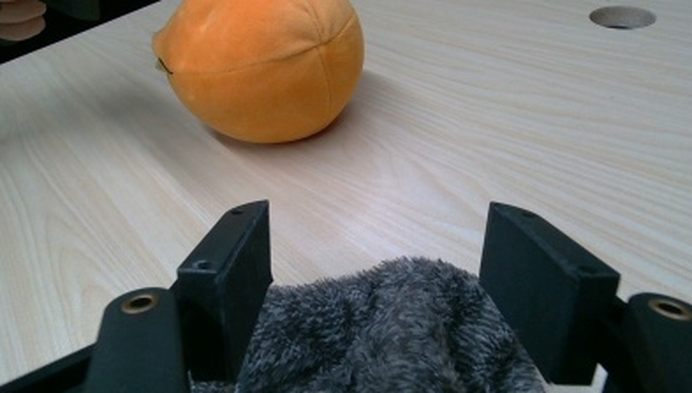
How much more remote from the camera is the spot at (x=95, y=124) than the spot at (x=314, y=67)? Roughly 11.4 centimeters farther from the camera.
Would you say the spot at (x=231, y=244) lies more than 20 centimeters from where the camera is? nope
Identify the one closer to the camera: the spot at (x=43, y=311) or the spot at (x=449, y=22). The spot at (x=43, y=311) is closer.
